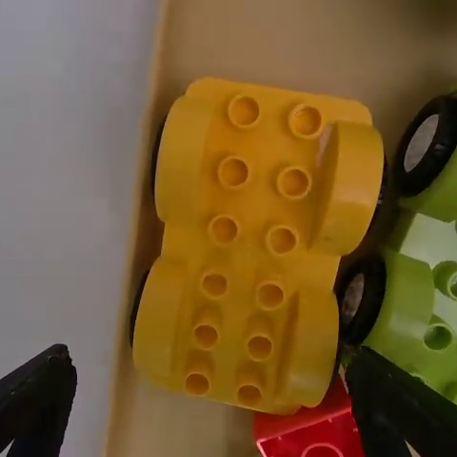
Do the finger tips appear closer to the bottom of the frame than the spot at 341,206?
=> Yes.
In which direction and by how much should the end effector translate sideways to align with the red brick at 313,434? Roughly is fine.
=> Right by 3 centimeters.
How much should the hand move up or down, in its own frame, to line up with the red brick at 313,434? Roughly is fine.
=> Down by 3 centimeters.
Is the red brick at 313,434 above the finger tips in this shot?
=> No.
